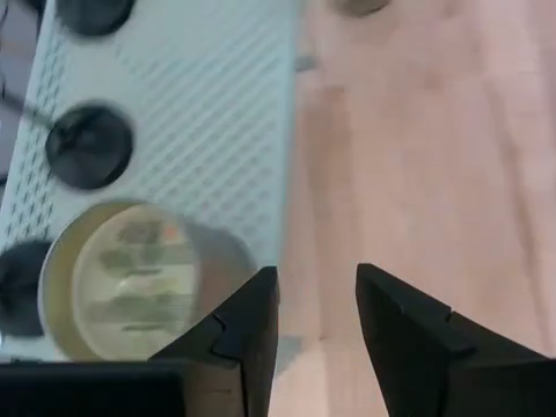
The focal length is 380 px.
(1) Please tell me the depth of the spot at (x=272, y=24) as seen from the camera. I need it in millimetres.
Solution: roughly 269 millimetres
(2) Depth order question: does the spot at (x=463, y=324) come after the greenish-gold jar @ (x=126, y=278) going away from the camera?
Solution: no
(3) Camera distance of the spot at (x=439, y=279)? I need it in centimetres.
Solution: roughly 33.8 centimetres
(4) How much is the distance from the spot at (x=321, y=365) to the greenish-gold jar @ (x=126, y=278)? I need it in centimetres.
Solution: roughly 23.8 centimetres
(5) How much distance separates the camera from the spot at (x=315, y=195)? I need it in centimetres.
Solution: roughly 37.7 centimetres
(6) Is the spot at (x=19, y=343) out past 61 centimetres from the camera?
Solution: no
